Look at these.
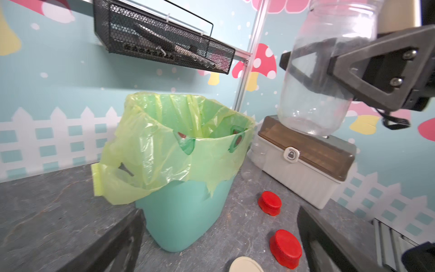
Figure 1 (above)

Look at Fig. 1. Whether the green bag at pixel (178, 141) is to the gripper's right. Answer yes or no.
No
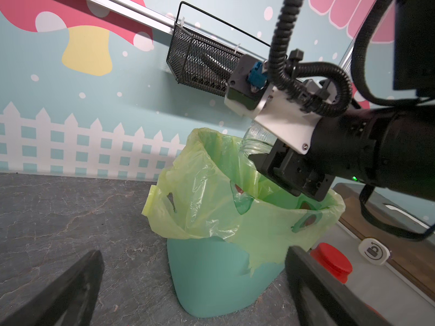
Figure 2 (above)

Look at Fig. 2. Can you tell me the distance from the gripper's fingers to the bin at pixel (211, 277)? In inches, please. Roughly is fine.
8
